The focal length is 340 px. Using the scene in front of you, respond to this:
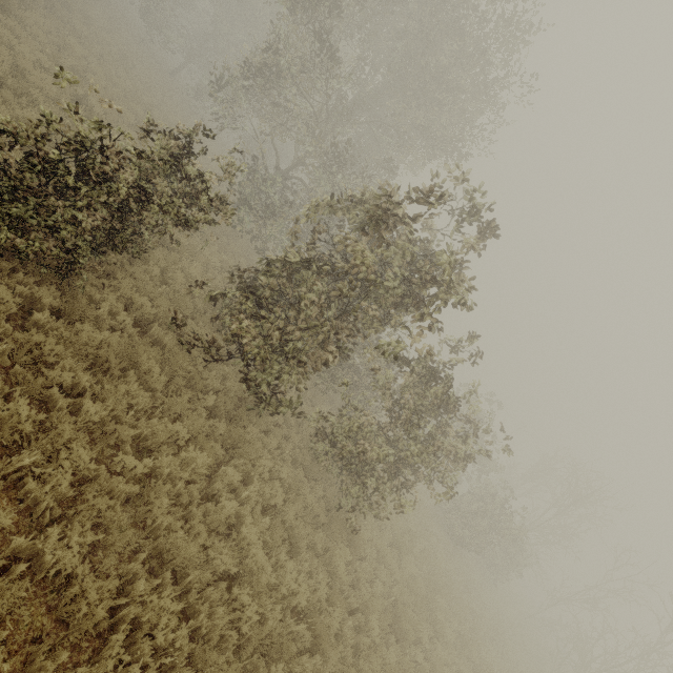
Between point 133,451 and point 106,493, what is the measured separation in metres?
0.99

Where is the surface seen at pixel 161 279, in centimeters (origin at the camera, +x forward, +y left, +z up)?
(969, 504, 165)

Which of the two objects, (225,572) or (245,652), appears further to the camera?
(225,572)

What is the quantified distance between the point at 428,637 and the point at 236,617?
8945 millimetres

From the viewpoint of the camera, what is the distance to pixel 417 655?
9.27 m

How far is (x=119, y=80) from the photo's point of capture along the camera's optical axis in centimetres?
1620

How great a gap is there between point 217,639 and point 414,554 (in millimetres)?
11207

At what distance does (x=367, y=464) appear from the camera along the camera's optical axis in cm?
936

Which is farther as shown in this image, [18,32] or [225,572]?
[18,32]

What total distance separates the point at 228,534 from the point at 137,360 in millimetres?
3843

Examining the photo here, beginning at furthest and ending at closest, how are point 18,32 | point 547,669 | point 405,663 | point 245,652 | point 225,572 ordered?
point 547,669, point 18,32, point 405,663, point 225,572, point 245,652

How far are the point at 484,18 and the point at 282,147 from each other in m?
24.6

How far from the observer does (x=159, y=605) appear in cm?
439

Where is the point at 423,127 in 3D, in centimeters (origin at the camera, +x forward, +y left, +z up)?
(1605, -414, 995)

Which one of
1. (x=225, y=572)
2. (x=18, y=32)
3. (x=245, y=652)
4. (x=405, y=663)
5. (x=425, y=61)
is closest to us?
(x=245, y=652)

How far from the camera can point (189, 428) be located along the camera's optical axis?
23.0ft

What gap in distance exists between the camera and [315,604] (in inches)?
277

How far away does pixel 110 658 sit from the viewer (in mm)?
3746

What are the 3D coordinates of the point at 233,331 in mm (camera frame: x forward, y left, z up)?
(7062, 2152, 99)

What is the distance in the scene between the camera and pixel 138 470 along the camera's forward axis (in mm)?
5379

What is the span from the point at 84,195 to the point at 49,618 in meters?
5.20

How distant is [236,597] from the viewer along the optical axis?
590 centimetres

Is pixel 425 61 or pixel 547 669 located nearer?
pixel 425 61
